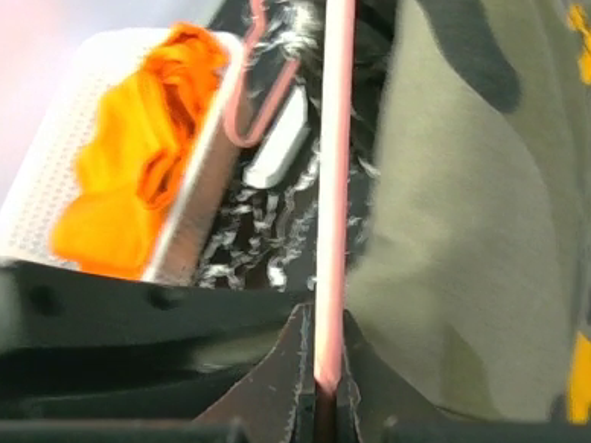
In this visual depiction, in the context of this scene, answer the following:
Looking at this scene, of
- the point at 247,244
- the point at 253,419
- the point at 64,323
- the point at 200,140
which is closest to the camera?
the point at 253,419

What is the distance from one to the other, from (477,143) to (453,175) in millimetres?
15

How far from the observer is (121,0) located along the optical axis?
0.866 m

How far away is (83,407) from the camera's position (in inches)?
5.37

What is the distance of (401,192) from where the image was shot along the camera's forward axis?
0.184 m

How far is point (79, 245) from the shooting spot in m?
0.719

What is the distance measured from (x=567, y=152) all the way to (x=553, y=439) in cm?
20.5

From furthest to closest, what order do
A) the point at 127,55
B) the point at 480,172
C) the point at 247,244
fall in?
the point at 127,55 > the point at 247,244 > the point at 480,172

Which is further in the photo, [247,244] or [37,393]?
[247,244]

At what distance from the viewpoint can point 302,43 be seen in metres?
0.409

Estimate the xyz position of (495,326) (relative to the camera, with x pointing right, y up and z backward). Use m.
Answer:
(0.062, -0.033, -0.180)

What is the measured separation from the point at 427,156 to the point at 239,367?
8.6cm

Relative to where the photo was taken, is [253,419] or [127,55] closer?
[253,419]

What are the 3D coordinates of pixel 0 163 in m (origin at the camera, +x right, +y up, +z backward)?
(-0.392, 0.077, -0.818)

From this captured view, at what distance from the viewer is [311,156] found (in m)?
0.703

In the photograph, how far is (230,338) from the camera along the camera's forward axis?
0.544ft

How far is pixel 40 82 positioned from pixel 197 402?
2.549 feet

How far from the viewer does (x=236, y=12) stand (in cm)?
86.4

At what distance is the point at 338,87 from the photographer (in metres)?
0.095

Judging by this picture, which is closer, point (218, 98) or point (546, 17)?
point (546, 17)

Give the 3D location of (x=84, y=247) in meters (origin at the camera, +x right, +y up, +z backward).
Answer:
(-0.247, -0.031, -0.715)

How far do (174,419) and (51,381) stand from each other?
0.099 feet

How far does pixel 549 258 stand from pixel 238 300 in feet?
0.351
